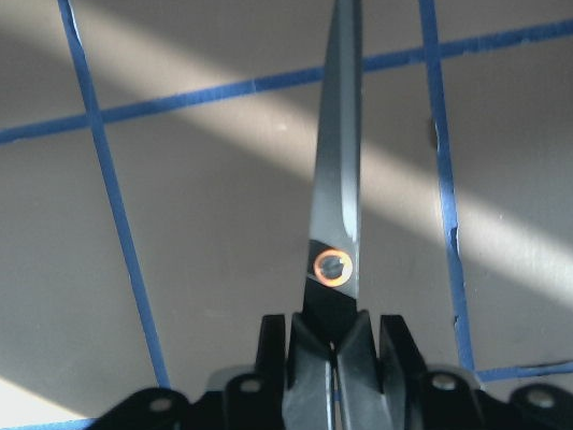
how far away is point [324, 228] from the camera in this shot
A rough figure will do. Answer: Approximately 0.14 m.
how far away is point [461, 191] from the camera in this shot
A rough figure will do. Answer: Approximately 0.35 m.
how far away is point [485, 137] from the camera in this shot
A rough figure will do. Answer: Approximately 0.34 m.
how far away is point [171, 245] from the camera in this shot
A rough figure will do. Answer: Approximately 0.37 m.
how far away is point [540, 15] from the camera in this shot
A rough figure will do. Answer: Approximately 0.32 m.
how far away is point [464, 104] from the camera in this shot
A rough figure will do. Answer: Approximately 0.33 m.
I'd like the distance from the camera to point [26, 125]. A rough figure will do. Answer: Approximately 0.36 m.
